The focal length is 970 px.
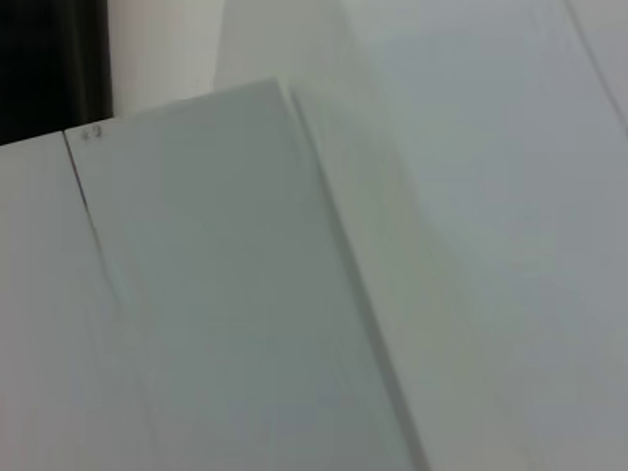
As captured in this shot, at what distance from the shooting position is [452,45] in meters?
0.87

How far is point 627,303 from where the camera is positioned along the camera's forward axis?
72.1 cm

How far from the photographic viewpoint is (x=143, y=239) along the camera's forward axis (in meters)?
1.53

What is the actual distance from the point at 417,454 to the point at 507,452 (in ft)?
1.63

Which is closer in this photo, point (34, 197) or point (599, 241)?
point (599, 241)

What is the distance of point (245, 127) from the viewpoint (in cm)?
156.4

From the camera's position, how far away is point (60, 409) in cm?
148.6

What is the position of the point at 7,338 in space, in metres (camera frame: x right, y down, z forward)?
(-0.470, 0.159, 1.491)

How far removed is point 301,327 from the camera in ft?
5.00

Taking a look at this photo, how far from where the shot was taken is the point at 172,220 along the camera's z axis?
1540 mm

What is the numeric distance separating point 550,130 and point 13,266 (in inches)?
39.42

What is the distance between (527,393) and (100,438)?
786 mm

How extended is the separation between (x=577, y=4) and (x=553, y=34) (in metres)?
0.04

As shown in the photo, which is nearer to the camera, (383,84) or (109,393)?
(383,84)

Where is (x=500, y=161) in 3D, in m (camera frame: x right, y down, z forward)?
(0.163, -0.065, 0.851)

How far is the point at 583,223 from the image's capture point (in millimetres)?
748

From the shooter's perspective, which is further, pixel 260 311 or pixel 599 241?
pixel 260 311

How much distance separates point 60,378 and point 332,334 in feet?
1.40

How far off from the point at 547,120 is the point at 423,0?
0.21m

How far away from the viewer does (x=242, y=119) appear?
1.57 m

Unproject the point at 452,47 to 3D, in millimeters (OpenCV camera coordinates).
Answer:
(124, -168, 875)

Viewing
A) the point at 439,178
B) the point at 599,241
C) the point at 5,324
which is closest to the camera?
the point at 599,241

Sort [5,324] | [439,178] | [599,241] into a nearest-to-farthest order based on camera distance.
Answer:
[599,241], [439,178], [5,324]
